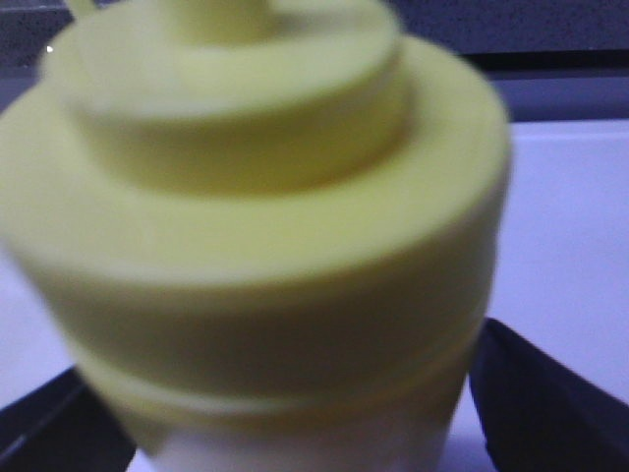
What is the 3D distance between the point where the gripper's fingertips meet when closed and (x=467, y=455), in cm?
10.6

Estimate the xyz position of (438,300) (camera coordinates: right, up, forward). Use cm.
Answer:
(3.3, -2.0, 12.6)

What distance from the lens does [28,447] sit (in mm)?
67

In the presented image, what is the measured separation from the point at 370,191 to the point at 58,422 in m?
0.065

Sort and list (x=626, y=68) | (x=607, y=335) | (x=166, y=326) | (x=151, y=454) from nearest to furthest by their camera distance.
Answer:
(x=166, y=326)
(x=151, y=454)
(x=607, y=335)
(x=626, y=68)

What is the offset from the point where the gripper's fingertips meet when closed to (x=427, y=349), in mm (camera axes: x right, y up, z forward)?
(27, -1, 11)

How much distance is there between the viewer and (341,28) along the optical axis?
0.103 meters

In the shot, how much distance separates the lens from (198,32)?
8.4cm

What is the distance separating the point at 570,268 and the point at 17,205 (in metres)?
0.254

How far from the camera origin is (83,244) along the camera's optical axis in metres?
0.071

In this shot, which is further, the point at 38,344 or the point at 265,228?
the point at 38,344

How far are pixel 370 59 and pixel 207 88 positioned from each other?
1.44 inches

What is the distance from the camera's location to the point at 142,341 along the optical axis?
0.082m

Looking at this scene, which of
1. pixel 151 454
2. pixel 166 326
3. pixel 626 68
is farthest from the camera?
pixel 626 68

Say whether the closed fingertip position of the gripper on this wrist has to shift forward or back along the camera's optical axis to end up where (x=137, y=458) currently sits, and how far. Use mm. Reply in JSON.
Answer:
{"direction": "forward", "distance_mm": 76}

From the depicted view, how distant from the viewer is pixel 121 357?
0.092 m

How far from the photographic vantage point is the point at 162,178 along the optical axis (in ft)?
0.252

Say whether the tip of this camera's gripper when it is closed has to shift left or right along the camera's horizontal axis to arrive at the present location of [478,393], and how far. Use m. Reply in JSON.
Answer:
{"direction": "right", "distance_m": 0.035}

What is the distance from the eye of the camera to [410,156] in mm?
111

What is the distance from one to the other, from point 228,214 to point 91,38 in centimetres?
3.8

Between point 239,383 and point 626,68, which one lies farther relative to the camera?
point 626,68

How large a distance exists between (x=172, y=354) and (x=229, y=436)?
25 millimetres

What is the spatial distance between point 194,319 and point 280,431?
0.125 feet

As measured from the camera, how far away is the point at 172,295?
7.2 centimetres

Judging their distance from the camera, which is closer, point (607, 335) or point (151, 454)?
point (151, 454)

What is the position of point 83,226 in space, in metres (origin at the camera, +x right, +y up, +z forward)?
(-0.034, 0.000, 0.072)

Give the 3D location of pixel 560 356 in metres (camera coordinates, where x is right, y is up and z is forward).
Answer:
(0.110, -0.058, 0.215)
